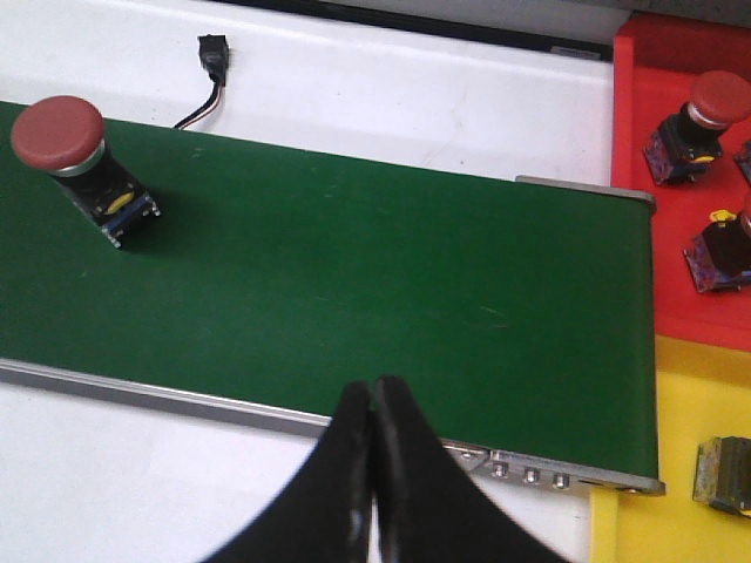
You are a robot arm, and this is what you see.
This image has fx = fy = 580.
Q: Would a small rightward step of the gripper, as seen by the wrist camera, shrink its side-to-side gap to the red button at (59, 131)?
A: no
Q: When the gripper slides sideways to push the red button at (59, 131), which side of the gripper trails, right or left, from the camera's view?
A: right
